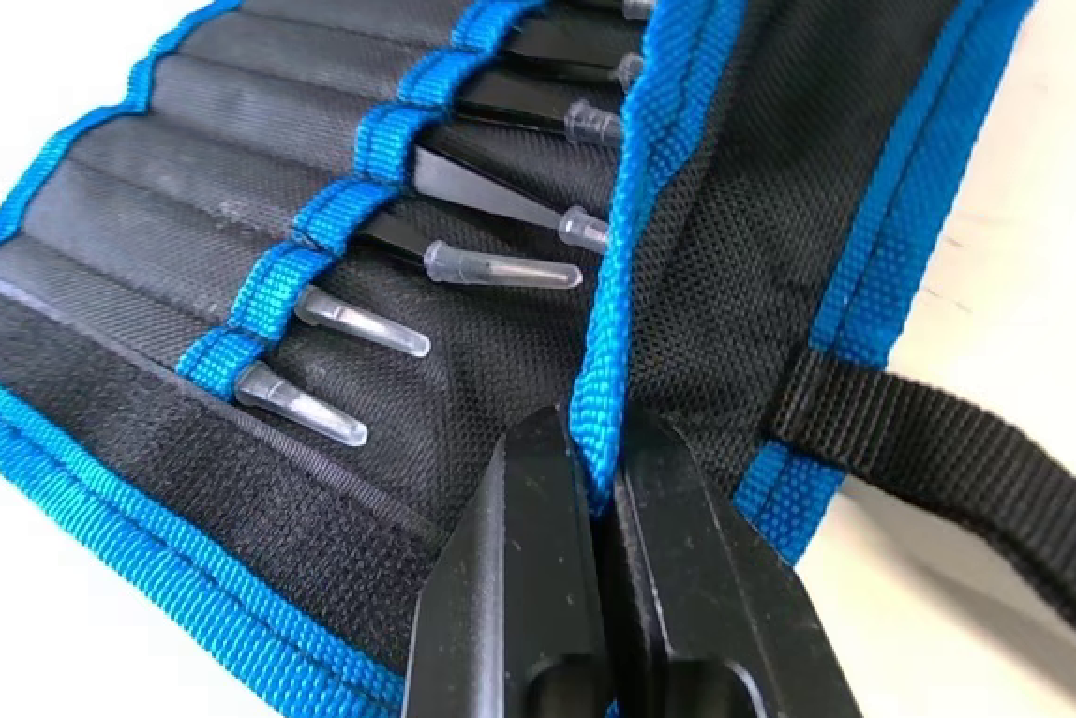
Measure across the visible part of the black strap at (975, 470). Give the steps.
Real span: about 1.4 cm
Edge pixels: (945, 517), (1006, 423)
Span in the image = sqrt((1006 - 945)^2 + (517 - 423)^2) = 112 px
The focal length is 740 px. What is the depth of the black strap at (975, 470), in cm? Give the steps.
Distance = focal length * real span / span in the image = 740 * 1.4 / 112 = 9.2 cm
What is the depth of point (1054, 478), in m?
0.089
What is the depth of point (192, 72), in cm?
15.3
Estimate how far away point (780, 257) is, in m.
0.105
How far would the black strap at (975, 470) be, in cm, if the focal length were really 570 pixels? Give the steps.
Distance = focal length * real span / span in the image = 570 * 1.4 / 112 = 7.1 cm
